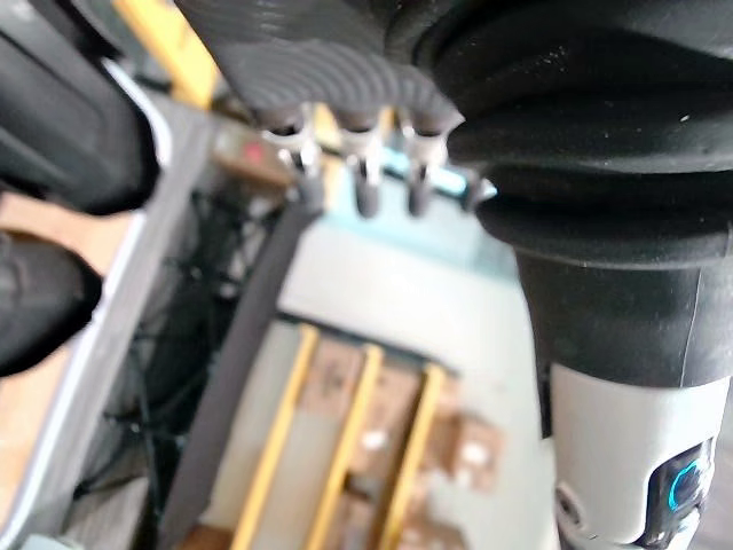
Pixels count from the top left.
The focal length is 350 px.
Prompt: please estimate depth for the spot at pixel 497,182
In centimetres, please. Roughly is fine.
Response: 8 centimetres

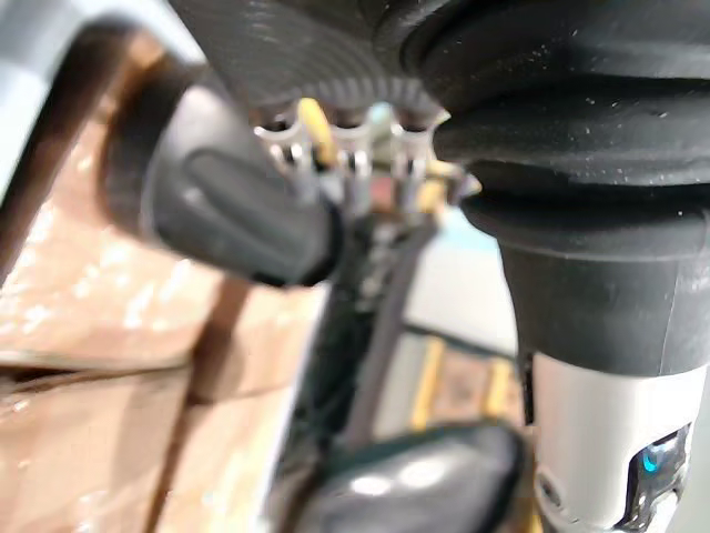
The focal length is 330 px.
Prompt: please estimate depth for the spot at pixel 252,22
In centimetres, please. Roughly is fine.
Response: 7 centimetres

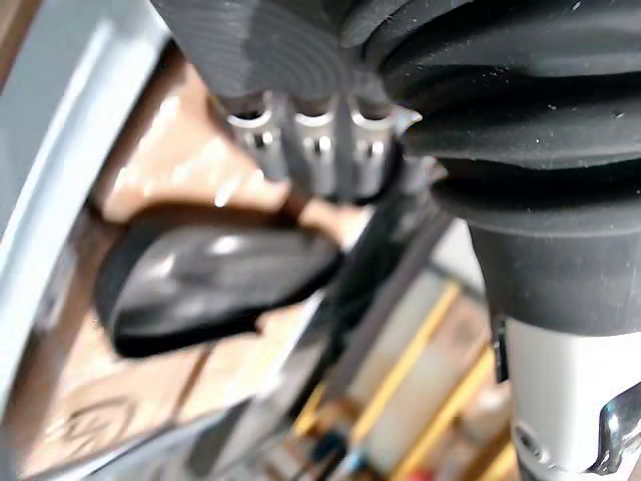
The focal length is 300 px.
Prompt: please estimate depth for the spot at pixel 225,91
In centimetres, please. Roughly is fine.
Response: 9 centimetres

